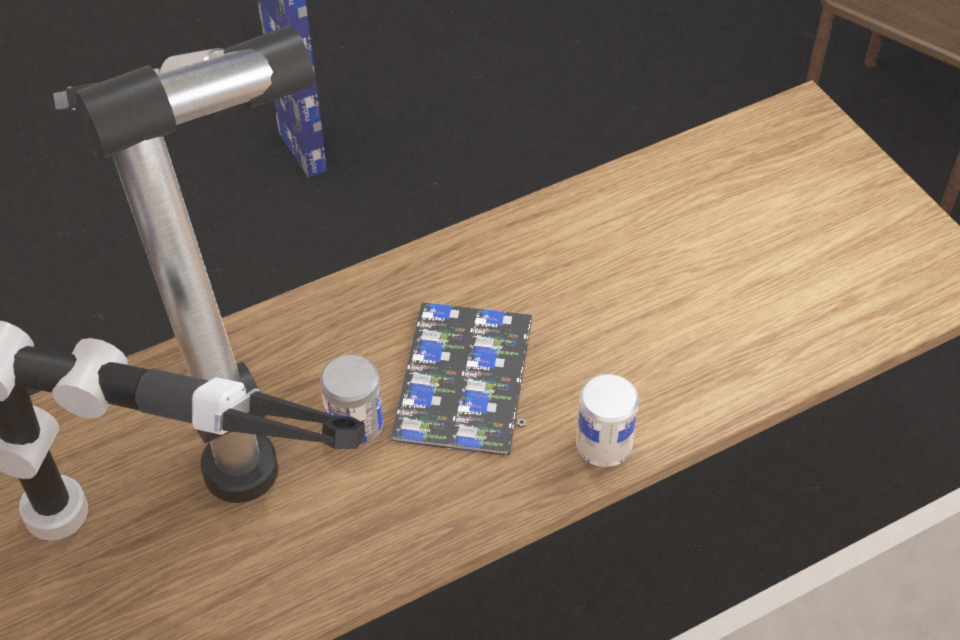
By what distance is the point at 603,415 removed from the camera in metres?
1.762

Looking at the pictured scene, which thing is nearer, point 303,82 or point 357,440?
point 357,440

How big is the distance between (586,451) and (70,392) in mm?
652

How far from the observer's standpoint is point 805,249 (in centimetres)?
207.4

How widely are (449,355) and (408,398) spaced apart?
0.089 meters

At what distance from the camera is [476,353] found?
6.387ft

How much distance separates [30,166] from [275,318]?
165.8 centimetres

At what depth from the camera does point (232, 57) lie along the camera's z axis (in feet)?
5.149

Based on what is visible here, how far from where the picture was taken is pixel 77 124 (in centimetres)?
350.1

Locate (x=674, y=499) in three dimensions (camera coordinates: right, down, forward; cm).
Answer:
(38.6, 35.6, 283.2)

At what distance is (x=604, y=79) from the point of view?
3.591m

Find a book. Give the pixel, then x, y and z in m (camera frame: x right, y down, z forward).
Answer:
(463, 379), at (-0.022, 0.080, 1.920)

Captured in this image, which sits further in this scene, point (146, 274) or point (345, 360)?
point (146, 274)

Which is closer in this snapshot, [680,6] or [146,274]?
[146,274]

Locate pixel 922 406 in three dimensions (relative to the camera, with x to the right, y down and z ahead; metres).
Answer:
(0.919, 0.180, 2.967)

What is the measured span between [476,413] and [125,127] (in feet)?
2.127

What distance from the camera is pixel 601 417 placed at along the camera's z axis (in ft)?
5.778

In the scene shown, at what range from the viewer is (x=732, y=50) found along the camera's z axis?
3.656 metres
